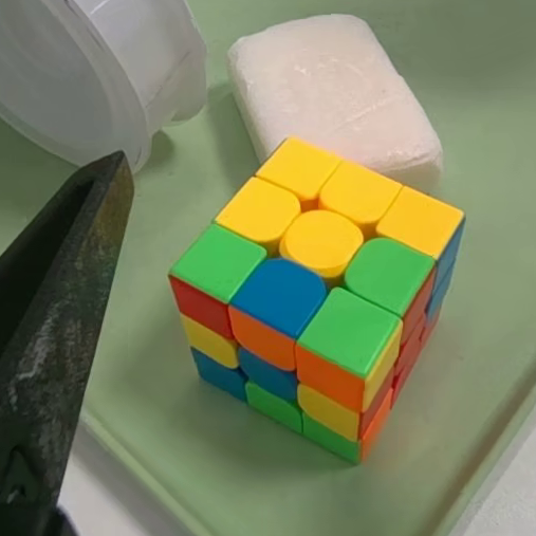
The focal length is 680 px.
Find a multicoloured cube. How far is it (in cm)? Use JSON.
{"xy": [314, 274], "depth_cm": 16.4}
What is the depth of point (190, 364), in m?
0.211
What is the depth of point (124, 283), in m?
0.229
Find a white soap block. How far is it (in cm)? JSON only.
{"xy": [324, 92], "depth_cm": 24.7}
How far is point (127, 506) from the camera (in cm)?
18.6
